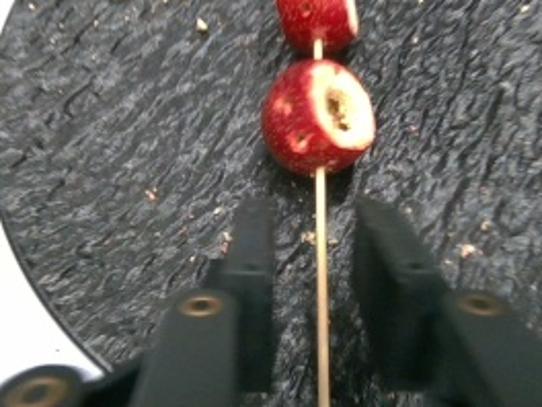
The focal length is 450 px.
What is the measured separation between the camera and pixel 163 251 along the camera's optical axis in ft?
0.393

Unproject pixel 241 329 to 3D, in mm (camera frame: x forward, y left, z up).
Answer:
(70, 5, -20)

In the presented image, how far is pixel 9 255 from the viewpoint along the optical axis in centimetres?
13.5

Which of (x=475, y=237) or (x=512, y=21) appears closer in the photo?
(x=475, y=237)

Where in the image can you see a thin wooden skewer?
[321,303]

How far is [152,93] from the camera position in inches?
5.45

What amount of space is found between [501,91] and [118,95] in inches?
4.74

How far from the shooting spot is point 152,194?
12.7cm

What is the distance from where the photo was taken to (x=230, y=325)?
0.065 m

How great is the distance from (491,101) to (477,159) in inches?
0.83

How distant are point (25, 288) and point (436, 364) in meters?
0.117

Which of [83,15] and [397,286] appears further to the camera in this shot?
[83,15]

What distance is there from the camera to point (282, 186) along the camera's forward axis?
132 millimetres

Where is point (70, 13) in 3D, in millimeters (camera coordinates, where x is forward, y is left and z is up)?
(140, 63, 60)

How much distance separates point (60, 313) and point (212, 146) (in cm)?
6.2

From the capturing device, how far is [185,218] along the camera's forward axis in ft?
0.411

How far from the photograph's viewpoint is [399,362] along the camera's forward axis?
7.5 cm

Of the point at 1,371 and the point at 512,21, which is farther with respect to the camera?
the point at 512,21
